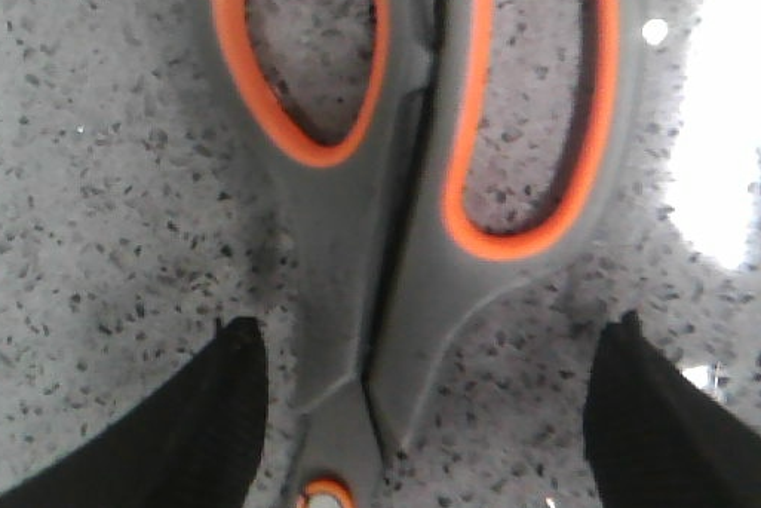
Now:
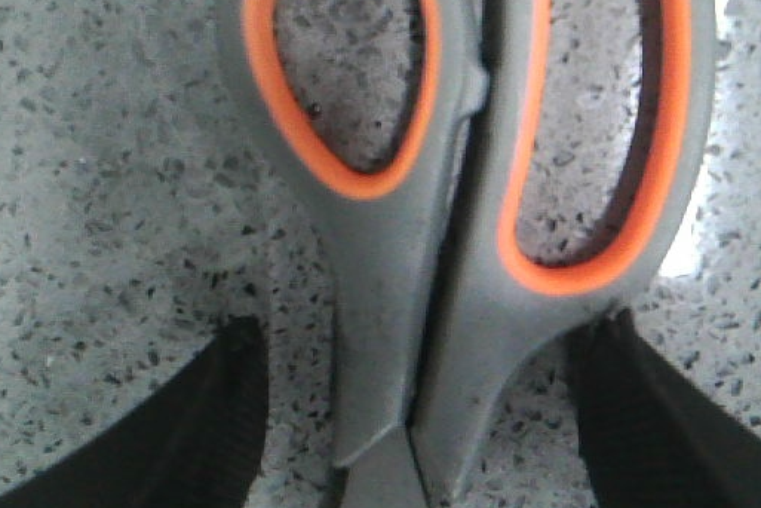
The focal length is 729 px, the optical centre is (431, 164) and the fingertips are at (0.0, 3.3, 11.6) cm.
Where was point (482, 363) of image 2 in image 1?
[430, 322]
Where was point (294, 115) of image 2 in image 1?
[260, 89]
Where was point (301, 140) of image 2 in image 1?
[266, 112]
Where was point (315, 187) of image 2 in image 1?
[277, 156]
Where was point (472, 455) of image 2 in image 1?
[421, 408]
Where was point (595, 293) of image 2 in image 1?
[533, 259]
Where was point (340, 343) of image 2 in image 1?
[301, 300]
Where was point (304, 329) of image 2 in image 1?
[275, 288]
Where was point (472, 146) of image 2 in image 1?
[424, 121]
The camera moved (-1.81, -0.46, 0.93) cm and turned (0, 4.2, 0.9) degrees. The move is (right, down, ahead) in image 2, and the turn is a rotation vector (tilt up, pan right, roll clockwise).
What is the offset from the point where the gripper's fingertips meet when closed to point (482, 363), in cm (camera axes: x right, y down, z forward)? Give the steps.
Match in image 1: (430, 322)
Lens distortion: small
With the camera's turn undone = (430, 322) rotated by (0, -4.2, -0.9) degrees = (379, 323)
Parallax in x = 379 - 482 = -103 px
Pixels from centre = 379 - 431 = -52 px
Depth = (focal length * move right - pixels from centre * move ahead) / parallax = (729 * (-1.81) - (-52) * 0.93) / (-103) = (-1319.49 - (-48.36)) / (-103) = -1271.13 / (-103) = 12.3 cm
Right of the camera = (x - centre x) * depth / focal length = (482 - 431) * 12.3 / 729 = 0.9 cm
Down from the camera = (y - centre y) * depth / focal length = (363 - 164) * 12.3 / 729 = 3.4 cm
Offset = (right, down, depth) - fingertips = (0.9, 3.4, 12.3) - (0.0, 3.3, 11.6) = (0.9, 0.1, 0.7) cm
Between the fingers? maybe
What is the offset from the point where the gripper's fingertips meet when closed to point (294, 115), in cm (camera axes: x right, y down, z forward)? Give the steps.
Match in image 1: (260, 89)
Lens distortion: small
With the camera's turn undone = (260, 89) rotated by (0, -4.2, -0.9) degrees = (201, 91)
Parallax in x = 201 - 294 = -93 px
Pixels from centre = 201 - 431 = -230 px
Depth = (focal length * move right - pixels from centre * move ahead) / parallax = (729 * (-1.81) - (-230) * 0.93) / (-93) = (-1319.49 - (-213.9)) / (-93) = -1105.59 / (-93) = 11.9 cm
Right of the camera = (x - centre x) * depth / focal length = (294 - 431) * 11.9 / 729 = -2.2 cm
Down from the camera = (y - centre y) * depth / focal length = (115 - 164) * 11.9 / 729 = -0.8 cm
Offset = (right, down, depth) - fingertips = (-2.2, -0.8, 11.9) - (0.0, 3.3, 11.6) = (-2.2, -4.1, 0.3) cm
Between the fingers? no
